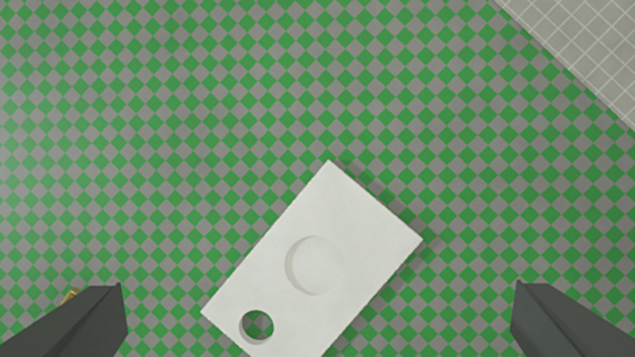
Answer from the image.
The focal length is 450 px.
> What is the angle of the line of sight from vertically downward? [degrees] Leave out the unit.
5
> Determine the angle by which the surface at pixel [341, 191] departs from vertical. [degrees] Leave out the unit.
90
